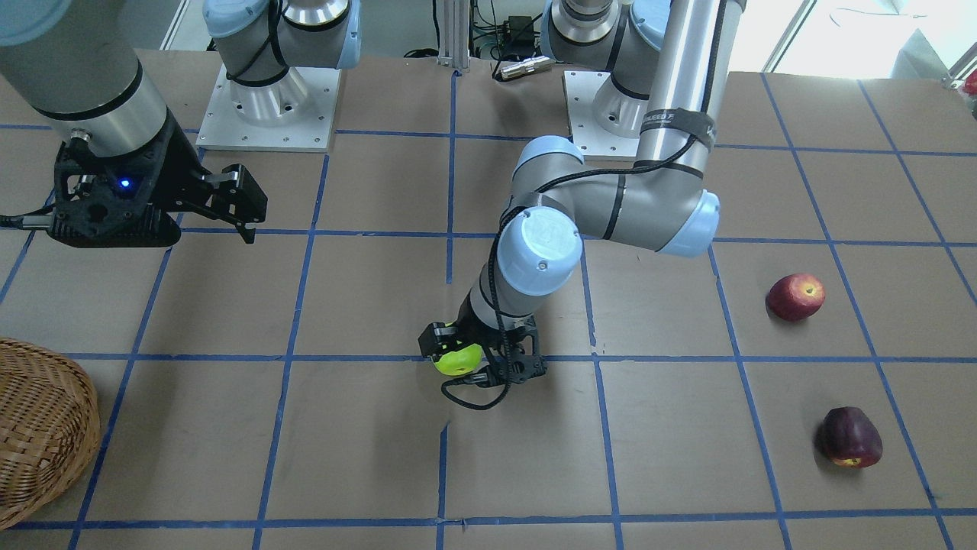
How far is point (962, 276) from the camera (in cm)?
97.9
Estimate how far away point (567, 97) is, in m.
1.154
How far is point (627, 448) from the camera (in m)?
0.797
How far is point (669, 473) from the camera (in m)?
0.779
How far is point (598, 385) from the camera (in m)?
0.840
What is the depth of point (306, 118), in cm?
108.4
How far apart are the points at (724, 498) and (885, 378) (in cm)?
36.2
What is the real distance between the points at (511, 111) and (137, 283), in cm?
77.4
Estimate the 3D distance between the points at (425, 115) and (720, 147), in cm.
62.0
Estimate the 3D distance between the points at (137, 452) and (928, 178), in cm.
151.4
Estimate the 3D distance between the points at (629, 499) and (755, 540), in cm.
17.8
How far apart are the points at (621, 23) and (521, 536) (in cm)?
85.3
